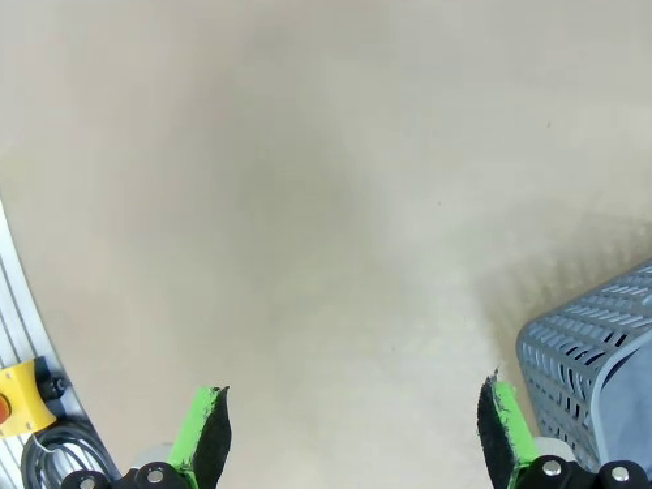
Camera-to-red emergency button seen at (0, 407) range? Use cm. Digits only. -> 38.7
